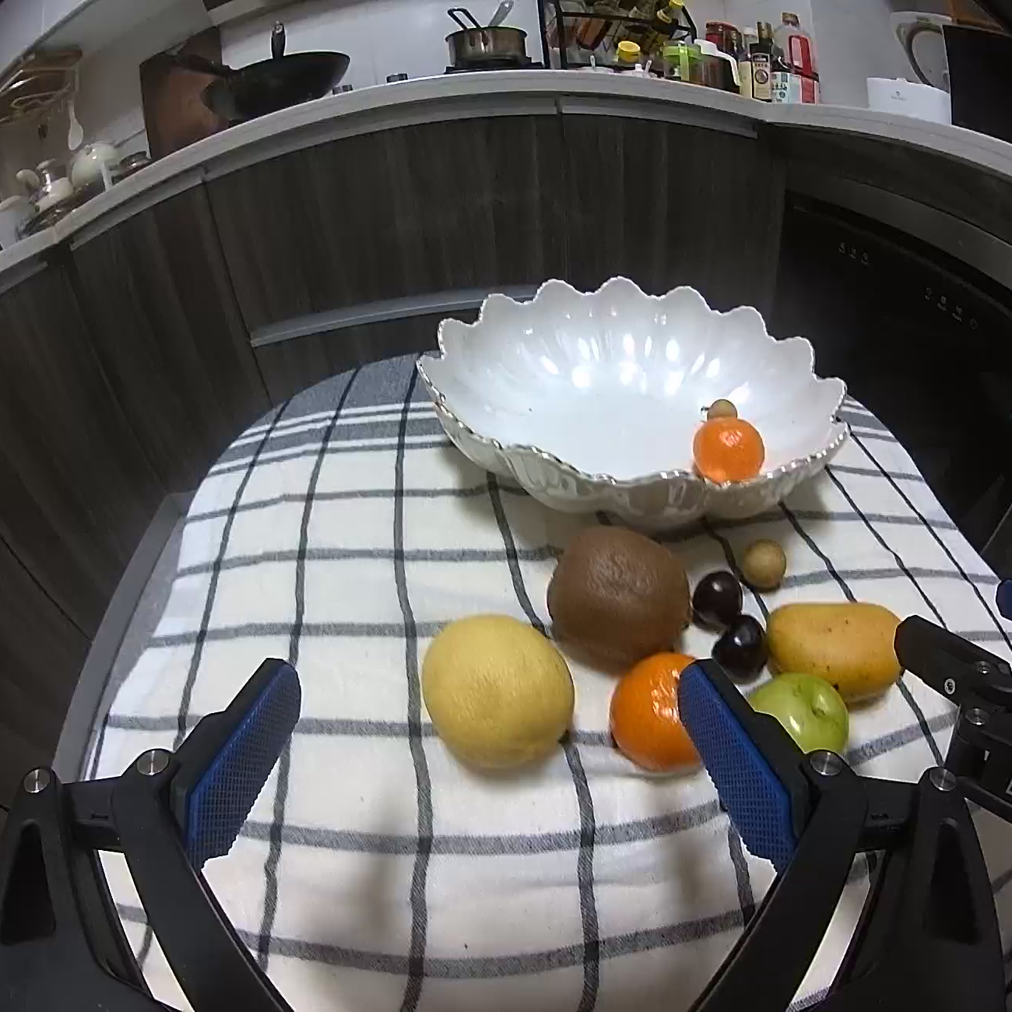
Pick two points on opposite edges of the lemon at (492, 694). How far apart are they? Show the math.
Real span ≈ 5.2 cm
Edges: (429, 716), (568, 669)
Span in pixels = √((568 − 429)² + (716 − 669)²) = 147 px
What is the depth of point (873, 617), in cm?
16.4
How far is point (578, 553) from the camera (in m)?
0.20
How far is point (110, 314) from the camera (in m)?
0.67
